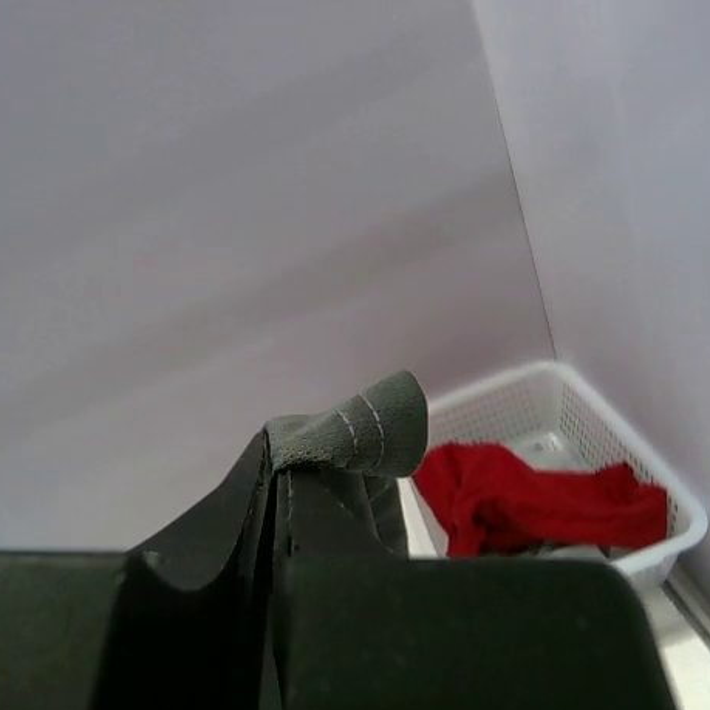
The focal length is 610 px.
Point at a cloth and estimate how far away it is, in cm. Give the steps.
Position in the image: (494, 503)
Edges: (426, 500), (665, 500)
Apparent span = 665 - 426 = 239 px
Actual span ≈ 24.9 cm
Depth = focal length * actual span / apparent span = 610 * 24.9 / 239 = 63.6 cm
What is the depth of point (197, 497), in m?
0.90
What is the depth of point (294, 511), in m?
0.10
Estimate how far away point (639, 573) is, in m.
0.58
